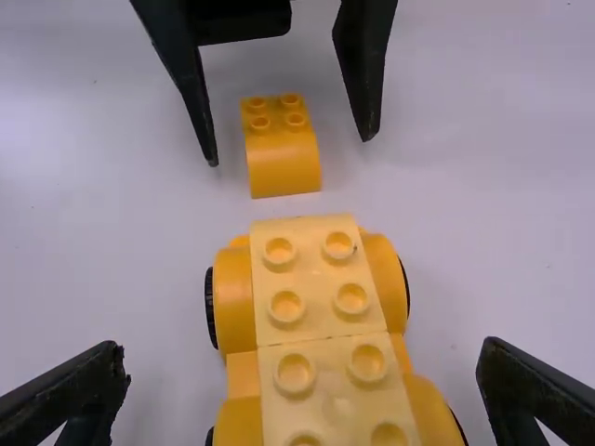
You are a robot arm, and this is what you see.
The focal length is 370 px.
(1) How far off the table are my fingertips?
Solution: The drop is 2.7 centimeters.
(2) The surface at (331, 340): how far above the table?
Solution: Its height is 4.0 centimeters.
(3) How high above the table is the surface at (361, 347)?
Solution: It's 4.1 centimeters up.
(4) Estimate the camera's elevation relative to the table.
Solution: It's 12.3 centimeters up.
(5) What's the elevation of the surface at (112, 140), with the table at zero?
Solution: Its height is 0.0 centimeters.
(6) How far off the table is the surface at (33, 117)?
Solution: Its height is 0.0 centimeters.
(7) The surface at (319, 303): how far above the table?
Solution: It's 3.9 centimeters up.
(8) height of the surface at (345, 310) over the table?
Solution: It's 4.2 centimeters up.
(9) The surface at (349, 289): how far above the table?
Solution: It's 4.1 centimeters up.
